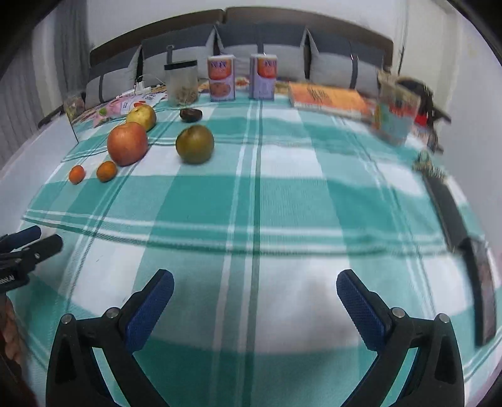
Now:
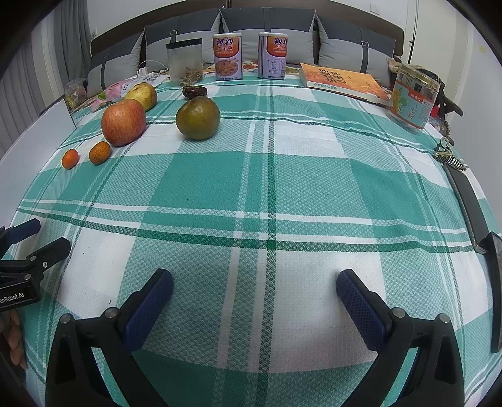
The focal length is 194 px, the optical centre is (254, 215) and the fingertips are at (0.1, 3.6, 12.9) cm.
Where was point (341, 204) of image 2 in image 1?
[316, 218]
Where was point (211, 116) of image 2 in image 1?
[206, 143]
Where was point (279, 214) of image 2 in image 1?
[263, 227]
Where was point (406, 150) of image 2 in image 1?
[384, 165]
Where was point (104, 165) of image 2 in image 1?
[111, 182]
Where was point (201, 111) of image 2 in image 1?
[198, 139]
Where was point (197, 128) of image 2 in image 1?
[194, 153]
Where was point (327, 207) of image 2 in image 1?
[304, 221]
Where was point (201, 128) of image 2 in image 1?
[197, 153]
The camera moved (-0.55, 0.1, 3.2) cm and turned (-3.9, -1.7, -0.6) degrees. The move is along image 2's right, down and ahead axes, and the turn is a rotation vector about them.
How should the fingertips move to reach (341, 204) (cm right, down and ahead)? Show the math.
Match in image 1: (316, 218)
Lens distortion: too large to triangulate
Estimated depth ~ 14.4 cm
Right of the camera ~ 7.0 cm
Down from the camera ~ -0.9 cm
Offset = (right, down, depth) - fingertips = (7.0, -0.9, 14.4) - (0.1, 3.6, 12.9) = (6.9, -4.5, 1.5) cm
Between the fingers? no
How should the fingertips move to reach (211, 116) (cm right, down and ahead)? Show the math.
Match in image 1: (206, 143)
Lens distortion: too large to triangulate
Estimated depth ~ 17.6 cm
Right of the camera ~ -4.3 cm
Down from the camera ~ -10.1 cm
Offset = (right, down, depth) - fingertips = (-4.3, -10.1, 17.6) - (0.1, 3.6, 12.9) = (-4.4, -13.7, 4.7) cm
Between the fingers? no
